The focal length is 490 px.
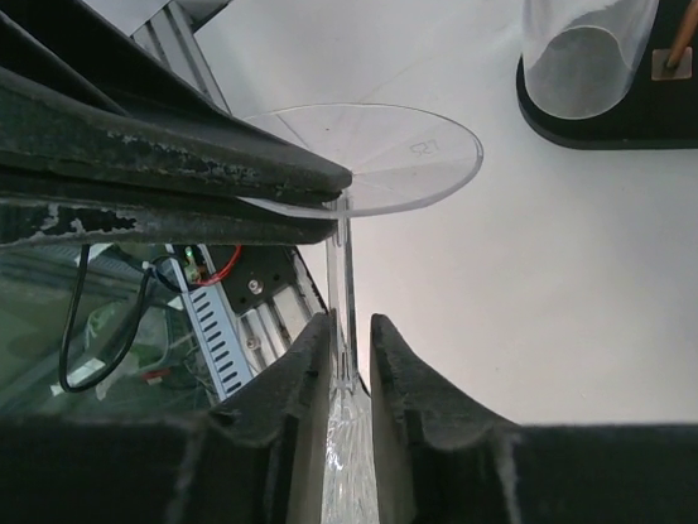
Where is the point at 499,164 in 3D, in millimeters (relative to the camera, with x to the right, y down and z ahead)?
(124, -80, 406)

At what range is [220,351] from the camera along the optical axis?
0.466 m

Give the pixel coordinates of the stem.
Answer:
(343,285)

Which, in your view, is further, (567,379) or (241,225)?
(567,379)

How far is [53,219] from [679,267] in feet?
1.266

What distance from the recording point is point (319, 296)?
0.442 m

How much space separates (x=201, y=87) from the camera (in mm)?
555

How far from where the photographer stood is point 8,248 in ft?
0.220

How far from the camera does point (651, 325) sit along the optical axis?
339 millimetres

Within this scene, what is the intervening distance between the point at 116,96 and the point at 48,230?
0.134 feet

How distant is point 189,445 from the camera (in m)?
0.033

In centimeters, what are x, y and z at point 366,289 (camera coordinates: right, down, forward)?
(1.5, 2.4, 42.5)

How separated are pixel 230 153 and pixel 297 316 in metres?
0.379

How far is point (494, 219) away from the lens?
39.8 centimetres

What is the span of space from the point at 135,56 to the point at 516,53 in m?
0.398

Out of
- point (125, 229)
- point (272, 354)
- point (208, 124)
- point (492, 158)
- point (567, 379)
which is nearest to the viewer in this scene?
point (125, 229)

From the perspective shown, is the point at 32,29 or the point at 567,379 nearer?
the point at 32,29

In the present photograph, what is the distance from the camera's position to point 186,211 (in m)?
0.074
